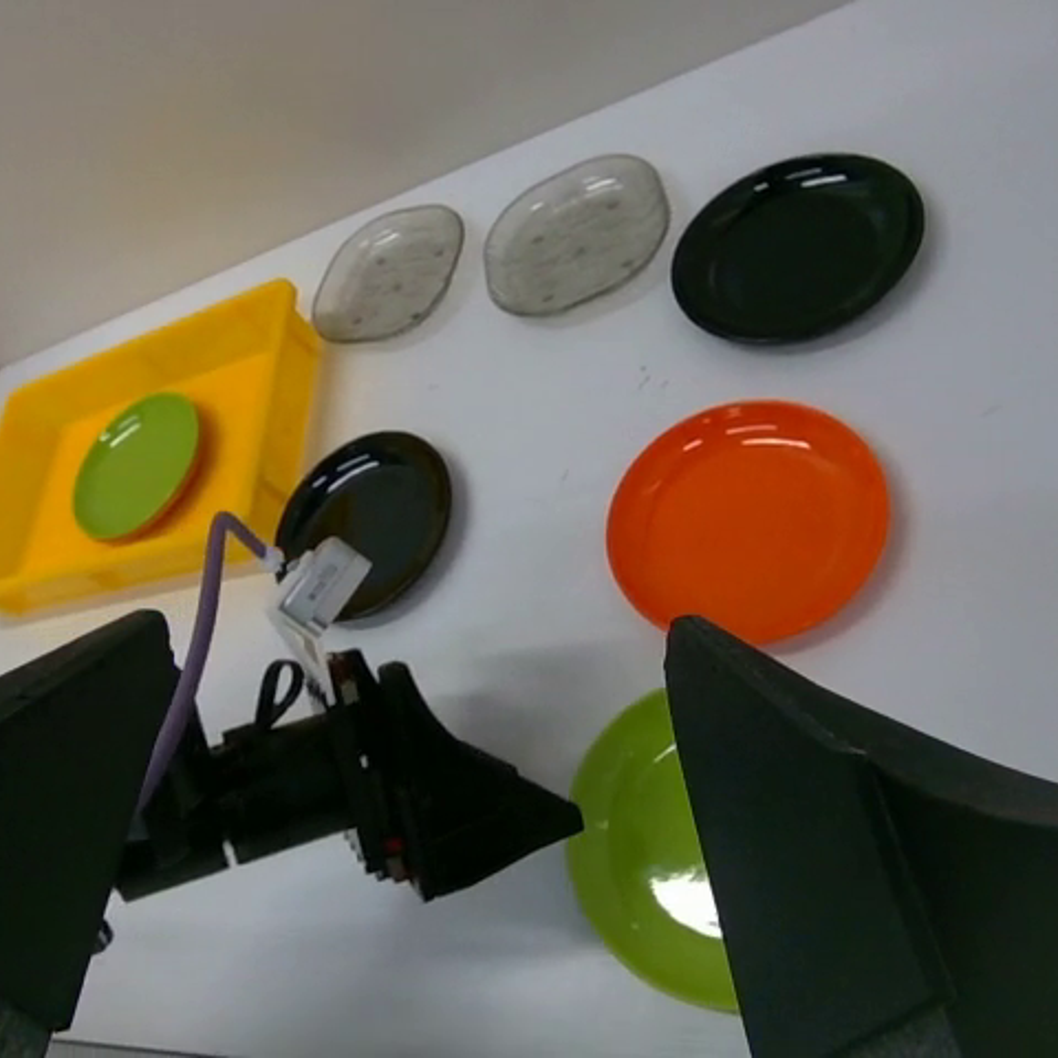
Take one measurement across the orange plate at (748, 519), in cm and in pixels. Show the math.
True size ≈ 14.8 cm
Opposite edges: (616, 497), (882, 541)
Apparent size = √((882 - 616)² + (541 - 497)²) = 270 px
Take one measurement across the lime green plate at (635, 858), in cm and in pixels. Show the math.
True size ≈ 12.4 cm
Opposite edges: (605, 730), (666, 990)
Apparent size = √((666 - 605)² + (990 - 730)²) = 267 px
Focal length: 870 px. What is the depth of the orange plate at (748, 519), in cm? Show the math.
Distance from the camera = focal length · true size / apparent size = 870 · 14.8 / 270 = 47.7 cm
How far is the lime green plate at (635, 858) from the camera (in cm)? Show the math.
Distance from the camera = focal length · true size / apparent size = 870 · 12.4 / 267 = 40.4 cm
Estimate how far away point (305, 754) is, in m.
0.38
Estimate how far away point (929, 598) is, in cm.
42.3
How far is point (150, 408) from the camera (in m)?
0.80
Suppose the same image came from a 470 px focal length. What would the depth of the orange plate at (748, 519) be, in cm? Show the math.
Distance from the camera = focal length · true size / apparent size = 470 · 14.8 / 270 = 25.8 cm
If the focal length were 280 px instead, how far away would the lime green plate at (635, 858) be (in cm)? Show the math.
Distance from the camera = focal length · true size / apparent size = 280 · 12.4 / 267 = 13.0 cm
